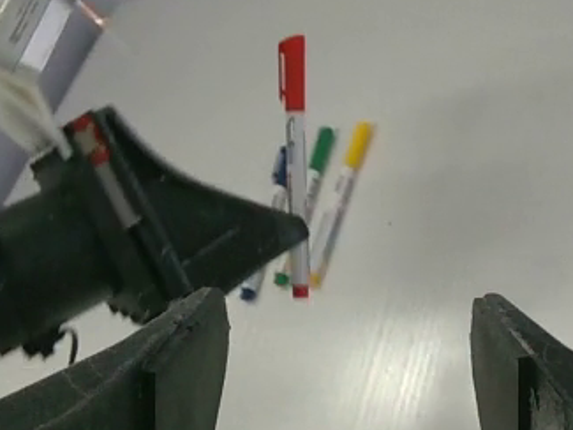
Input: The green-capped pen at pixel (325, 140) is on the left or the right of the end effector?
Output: left
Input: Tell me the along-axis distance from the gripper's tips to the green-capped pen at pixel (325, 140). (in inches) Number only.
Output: 13.1
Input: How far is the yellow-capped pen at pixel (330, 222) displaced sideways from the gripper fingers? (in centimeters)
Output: 3.2 left
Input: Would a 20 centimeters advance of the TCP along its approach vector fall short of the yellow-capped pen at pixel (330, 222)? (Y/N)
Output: Y
